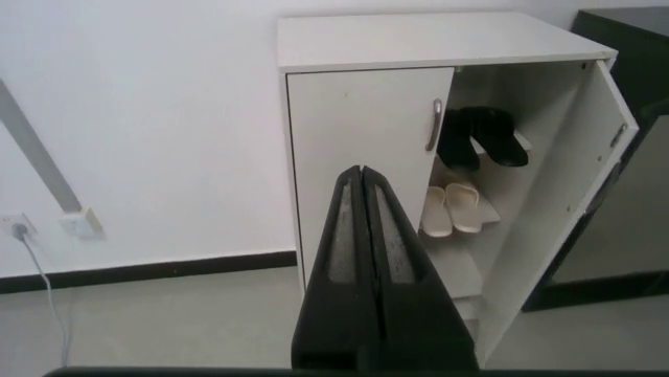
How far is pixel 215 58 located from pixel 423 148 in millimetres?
413

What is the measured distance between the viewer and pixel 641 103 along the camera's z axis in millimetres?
563

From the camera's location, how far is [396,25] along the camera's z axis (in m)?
0.55

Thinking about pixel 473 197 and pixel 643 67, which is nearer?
pixel 643 67

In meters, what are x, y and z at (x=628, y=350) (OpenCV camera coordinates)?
(0.756, 0.406, 0.871)

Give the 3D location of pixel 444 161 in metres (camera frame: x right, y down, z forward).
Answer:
(0.185, -0.051, 0.573)

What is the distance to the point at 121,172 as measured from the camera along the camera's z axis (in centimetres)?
75.2

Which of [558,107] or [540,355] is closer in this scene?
[558,107]

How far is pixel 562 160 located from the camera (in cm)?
55.8

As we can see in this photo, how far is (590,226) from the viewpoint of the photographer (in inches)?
27.73

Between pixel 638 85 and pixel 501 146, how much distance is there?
0.761ft

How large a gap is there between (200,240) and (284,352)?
1.201 ft

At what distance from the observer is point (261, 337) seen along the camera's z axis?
86.8cm

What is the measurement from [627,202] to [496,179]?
24.6cm

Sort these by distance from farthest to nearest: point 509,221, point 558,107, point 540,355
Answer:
point 540,355 → point 509,221 → point 558,107

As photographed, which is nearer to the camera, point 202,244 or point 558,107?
point 558,107

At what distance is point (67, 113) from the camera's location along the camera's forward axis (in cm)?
65.4

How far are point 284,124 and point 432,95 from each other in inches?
7.88

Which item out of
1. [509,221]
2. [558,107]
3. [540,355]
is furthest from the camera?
[540,355]

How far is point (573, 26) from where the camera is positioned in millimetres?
679

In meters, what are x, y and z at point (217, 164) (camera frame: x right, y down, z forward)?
(-0.264, -0.061, 0.775)

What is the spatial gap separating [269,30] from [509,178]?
1.819 feet

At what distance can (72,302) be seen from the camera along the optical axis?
92.6 centimetres
